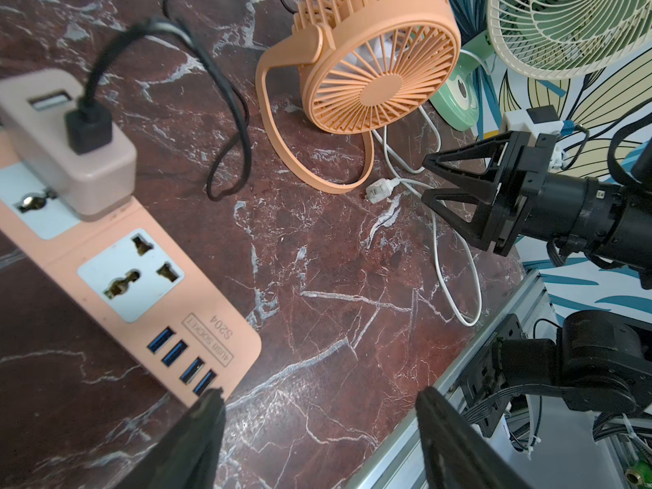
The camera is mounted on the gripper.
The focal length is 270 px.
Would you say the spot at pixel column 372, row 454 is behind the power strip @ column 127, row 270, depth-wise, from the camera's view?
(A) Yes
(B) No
A
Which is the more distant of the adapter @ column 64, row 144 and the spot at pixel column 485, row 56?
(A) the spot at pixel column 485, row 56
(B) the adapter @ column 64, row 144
A
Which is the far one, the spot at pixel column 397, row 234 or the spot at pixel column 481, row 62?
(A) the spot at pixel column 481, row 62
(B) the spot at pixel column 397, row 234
A
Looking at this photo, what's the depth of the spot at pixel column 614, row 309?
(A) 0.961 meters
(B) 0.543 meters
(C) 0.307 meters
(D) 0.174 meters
B
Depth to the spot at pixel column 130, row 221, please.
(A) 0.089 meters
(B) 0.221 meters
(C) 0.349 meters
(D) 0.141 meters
D
